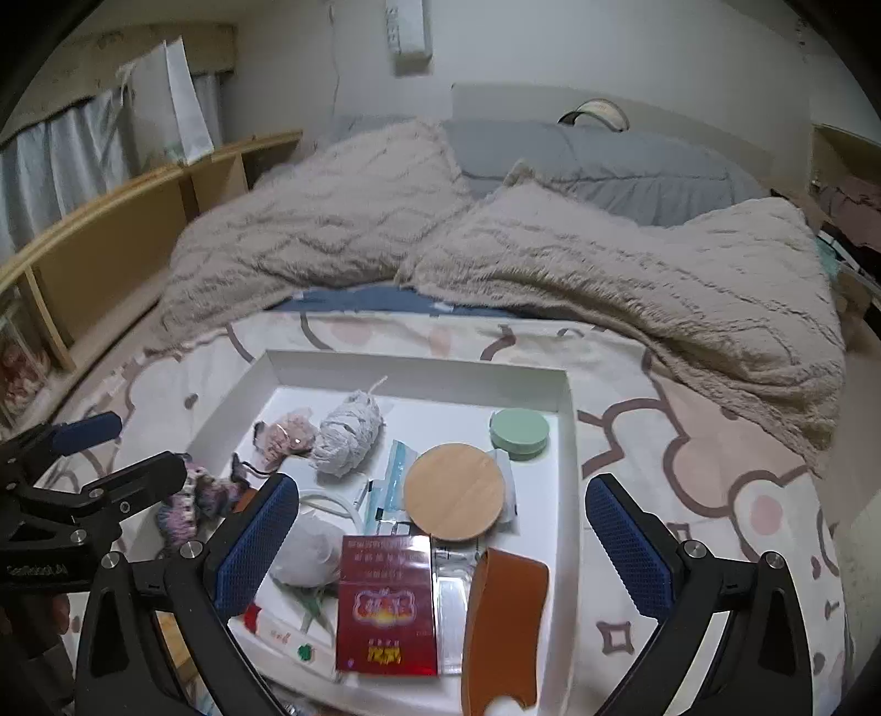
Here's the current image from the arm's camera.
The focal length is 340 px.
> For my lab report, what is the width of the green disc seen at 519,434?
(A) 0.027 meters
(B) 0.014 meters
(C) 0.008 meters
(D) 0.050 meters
D
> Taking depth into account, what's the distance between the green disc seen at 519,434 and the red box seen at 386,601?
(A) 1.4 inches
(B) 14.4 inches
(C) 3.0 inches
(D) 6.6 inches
D
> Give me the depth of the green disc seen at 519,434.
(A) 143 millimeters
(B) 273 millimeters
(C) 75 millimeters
B
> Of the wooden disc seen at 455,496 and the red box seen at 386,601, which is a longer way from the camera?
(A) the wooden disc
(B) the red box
A
